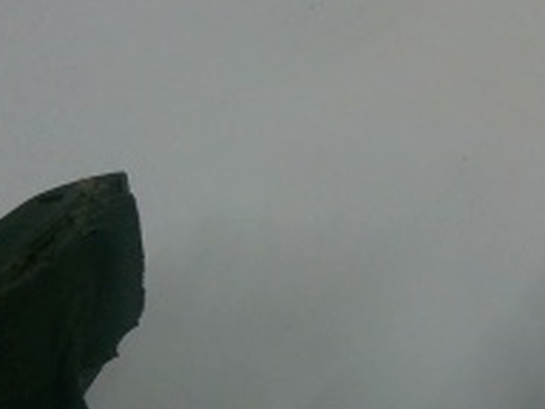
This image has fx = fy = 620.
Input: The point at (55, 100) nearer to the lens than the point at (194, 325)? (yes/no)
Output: no
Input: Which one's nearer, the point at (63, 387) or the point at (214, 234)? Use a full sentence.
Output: Of the point at (63, 387) and the point at (214, 234), the lower depth value goes to the point at (63, 387).
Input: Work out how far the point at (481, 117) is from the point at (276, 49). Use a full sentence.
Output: The vector from the point at (481, 117) to the point at (276, 49) has a length of 7.3 centimetres.
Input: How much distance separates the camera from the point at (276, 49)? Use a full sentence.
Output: The range from the camera to the point at (276, 49) is 21.1 centimetres.
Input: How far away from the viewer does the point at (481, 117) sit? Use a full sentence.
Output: Judging by eye, the point at (481, 117) is 19.2 centimetres from the camera.
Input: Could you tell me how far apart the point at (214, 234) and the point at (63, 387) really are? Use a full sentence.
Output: The distance separating the point at (214, 234) and the point at (63, 387) is roughly 9.2 centimetres.
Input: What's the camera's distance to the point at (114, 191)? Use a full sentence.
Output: The estimated depth of the point at (114, 191) from the camera is 8.6 centimetres.
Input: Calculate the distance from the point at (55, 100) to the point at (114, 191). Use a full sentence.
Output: The 3D distance between the point at (55, 100) and the point at (114, 191) comes to 12.2 centimetres.
